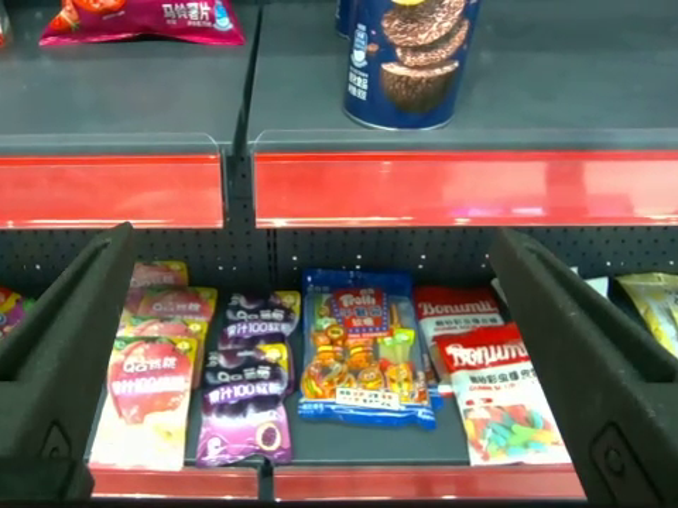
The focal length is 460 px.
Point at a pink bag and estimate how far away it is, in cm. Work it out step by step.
Location: (199, 21)
Edge pixels: (51, 22), (238, 22)
Apparent span = 238 - 51 = 187 px
True span ≈ 15.2 cm
Depth = focal length * true span / apparent span = 460 * 15.2 / 187 = 37.4 cm
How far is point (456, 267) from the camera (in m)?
0.698
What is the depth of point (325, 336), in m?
0.609
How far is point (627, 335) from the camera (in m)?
0.087
